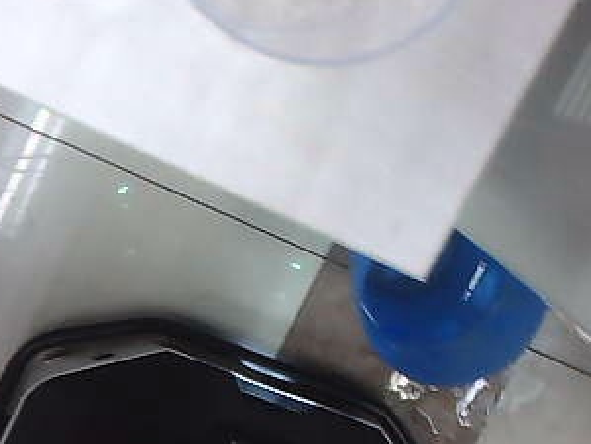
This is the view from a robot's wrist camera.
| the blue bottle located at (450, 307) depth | 0.927 meters. |
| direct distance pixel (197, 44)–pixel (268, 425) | 0.723 meters. |
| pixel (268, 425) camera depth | 0.962 meters. |
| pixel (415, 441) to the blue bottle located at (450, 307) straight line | 0.214 meters. |
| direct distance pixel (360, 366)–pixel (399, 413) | 0.081 meters. |
